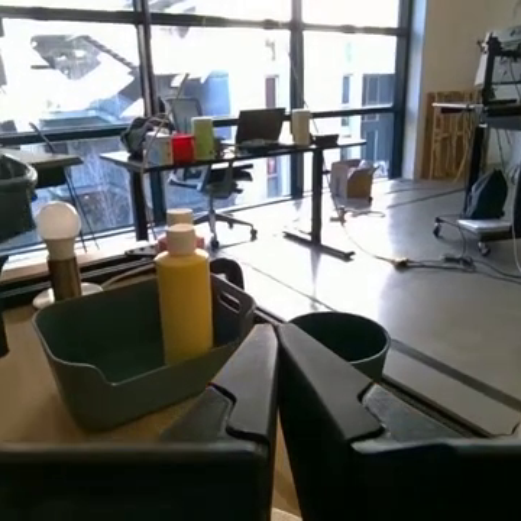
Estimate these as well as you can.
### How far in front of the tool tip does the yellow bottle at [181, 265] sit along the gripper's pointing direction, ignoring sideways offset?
29.8 cm

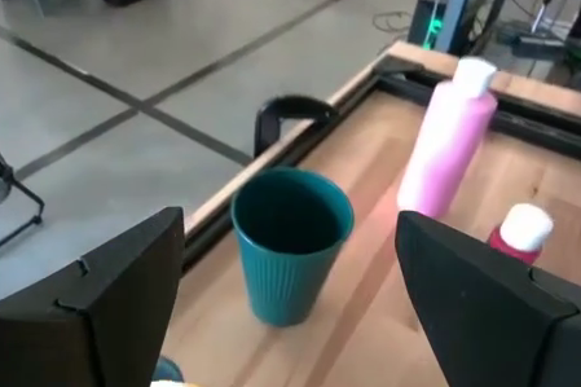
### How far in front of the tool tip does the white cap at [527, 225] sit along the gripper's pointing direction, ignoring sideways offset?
16.3 cm

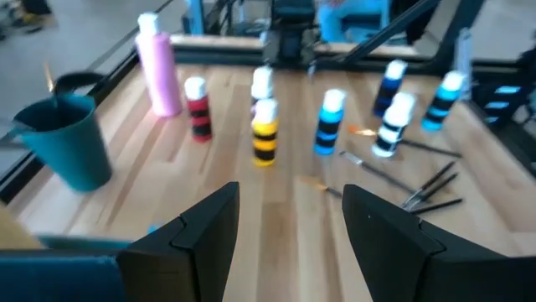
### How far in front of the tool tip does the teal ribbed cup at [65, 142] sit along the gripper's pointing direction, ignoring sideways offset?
18.3 cm

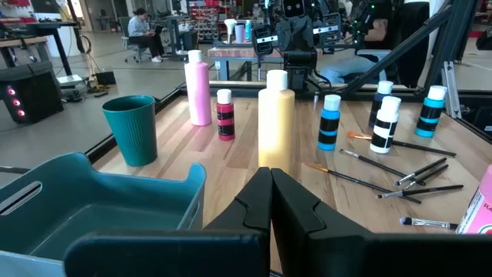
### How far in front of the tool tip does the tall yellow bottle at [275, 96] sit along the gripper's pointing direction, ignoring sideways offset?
23.2 cm

